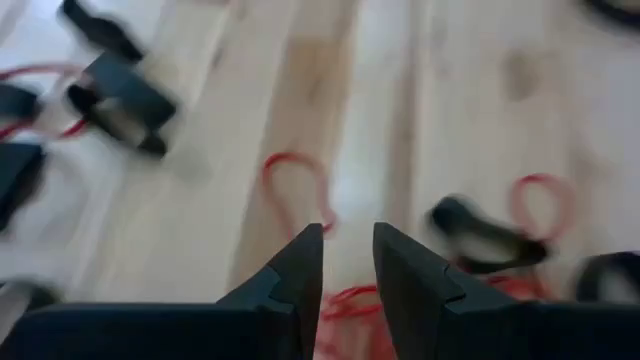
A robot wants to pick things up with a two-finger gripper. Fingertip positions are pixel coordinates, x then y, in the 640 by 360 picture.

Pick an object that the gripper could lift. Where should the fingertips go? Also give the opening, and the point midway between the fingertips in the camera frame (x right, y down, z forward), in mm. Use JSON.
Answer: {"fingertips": [[87, 152], [167, 73]], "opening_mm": 62, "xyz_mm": [-110, -41, 184]}

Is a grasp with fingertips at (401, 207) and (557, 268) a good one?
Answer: Yes

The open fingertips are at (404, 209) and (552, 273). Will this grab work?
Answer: Yes

